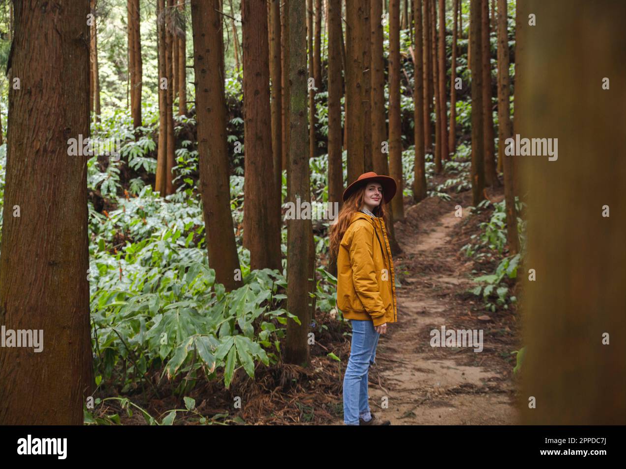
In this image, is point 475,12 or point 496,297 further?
point 475,12

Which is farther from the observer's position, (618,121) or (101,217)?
(101,217)

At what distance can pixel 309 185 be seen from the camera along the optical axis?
523 centimetres

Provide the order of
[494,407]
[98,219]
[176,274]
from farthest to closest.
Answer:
[98,219], [176,274], [494,407]

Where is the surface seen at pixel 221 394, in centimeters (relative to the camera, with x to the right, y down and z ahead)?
(-91, 160, 490)

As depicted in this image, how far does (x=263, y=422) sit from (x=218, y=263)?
86.5 inches

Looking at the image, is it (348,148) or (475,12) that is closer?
(348,148)

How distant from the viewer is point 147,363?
514cm

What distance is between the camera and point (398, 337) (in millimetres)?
7042

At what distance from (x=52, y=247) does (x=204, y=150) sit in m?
3.24

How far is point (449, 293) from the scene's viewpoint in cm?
899

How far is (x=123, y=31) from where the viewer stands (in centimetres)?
2727

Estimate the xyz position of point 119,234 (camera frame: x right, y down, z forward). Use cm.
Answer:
(-482, 1, 1218)

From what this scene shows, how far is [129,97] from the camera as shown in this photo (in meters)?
34.3

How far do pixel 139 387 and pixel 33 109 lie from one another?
326 centimetres

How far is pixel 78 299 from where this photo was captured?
10.1ft

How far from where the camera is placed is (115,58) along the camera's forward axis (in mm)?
29799

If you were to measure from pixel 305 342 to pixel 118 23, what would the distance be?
1121 inches

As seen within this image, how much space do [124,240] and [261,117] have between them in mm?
7213

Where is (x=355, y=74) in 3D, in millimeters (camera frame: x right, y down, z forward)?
(734, -2754, 8424)

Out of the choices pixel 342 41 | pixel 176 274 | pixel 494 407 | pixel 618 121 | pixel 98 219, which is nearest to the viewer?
pixel 618 121

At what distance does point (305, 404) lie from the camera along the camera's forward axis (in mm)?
4793

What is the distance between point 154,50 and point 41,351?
36.0 meters
